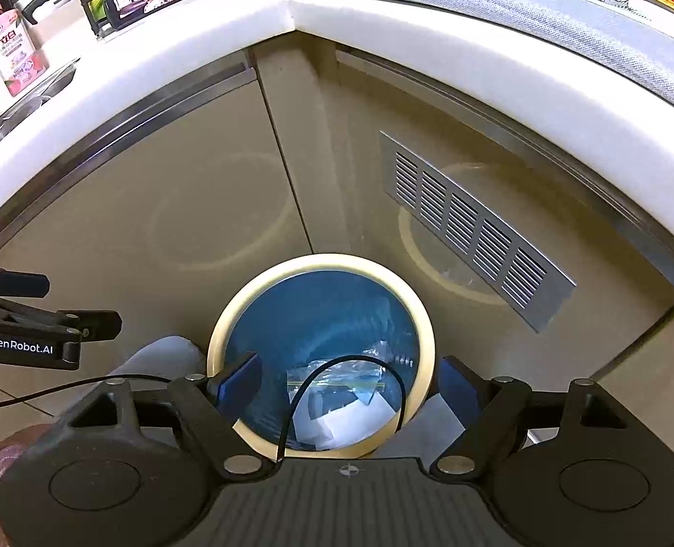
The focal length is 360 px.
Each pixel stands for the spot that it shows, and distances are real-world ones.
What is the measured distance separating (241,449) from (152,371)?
44.5 cm

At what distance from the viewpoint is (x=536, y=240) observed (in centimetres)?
23.5

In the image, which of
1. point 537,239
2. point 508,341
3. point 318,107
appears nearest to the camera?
point 537,239

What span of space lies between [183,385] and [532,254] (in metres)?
0.250

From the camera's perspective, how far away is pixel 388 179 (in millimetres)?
381

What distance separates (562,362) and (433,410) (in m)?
0.141

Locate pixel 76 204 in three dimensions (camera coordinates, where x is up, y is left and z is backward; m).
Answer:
(0.072, 0.272, -0.301)

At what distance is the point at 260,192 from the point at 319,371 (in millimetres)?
354

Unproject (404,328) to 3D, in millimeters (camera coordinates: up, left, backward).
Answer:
(-75, -92, -485)

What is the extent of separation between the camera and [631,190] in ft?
0.411

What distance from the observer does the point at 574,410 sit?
0.067 meters

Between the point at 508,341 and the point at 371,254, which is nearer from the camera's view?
the point at 508,341

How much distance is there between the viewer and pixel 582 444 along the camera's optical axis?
0.053m

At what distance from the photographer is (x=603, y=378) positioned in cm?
22.5

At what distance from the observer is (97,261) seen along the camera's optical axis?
14.12 inches

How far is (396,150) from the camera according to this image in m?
0.333

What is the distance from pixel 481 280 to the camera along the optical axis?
33.1 cm

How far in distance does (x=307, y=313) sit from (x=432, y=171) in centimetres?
34.6

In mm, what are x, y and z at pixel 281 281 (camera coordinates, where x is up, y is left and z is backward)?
(-12, 80, -515)

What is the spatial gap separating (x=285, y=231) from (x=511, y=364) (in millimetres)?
350

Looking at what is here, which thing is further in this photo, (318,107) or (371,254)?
(371,254)

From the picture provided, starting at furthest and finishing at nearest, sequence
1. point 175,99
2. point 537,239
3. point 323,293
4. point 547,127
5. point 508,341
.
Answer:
point 323,293
point 508,341
point 175,99
point 537,239
point 547,127

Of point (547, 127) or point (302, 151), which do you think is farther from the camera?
point (302, 151)
